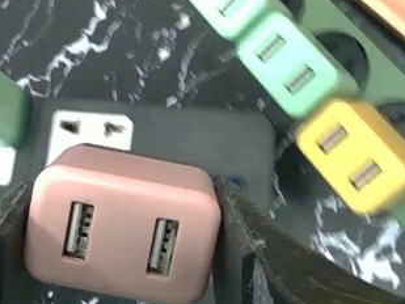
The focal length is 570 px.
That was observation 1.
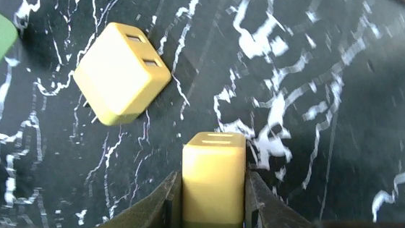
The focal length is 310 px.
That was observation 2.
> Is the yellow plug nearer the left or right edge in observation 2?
left
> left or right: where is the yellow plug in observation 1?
right
